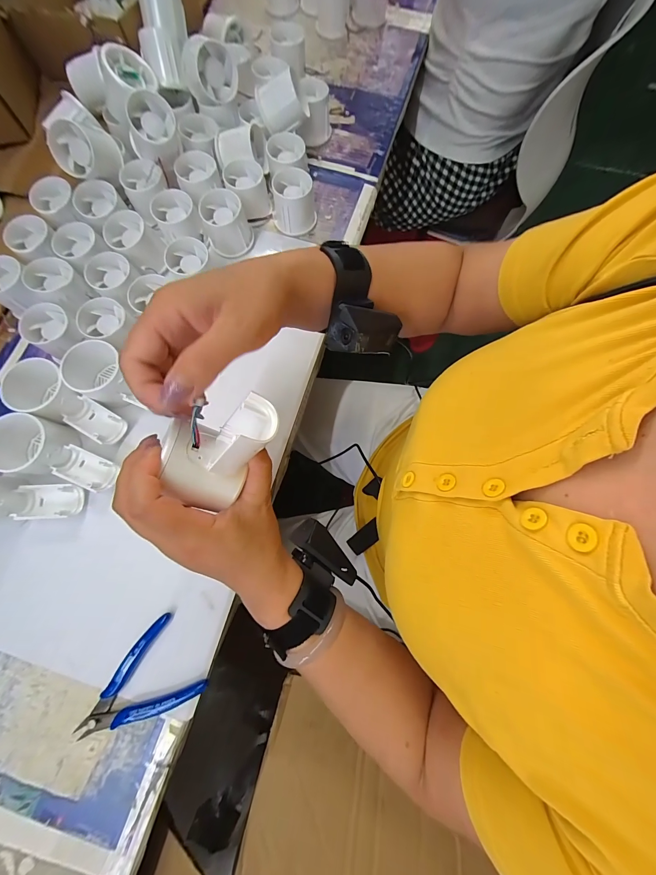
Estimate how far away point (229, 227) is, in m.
0.377
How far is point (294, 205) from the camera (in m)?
0.389
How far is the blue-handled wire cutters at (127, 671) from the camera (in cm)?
30.2
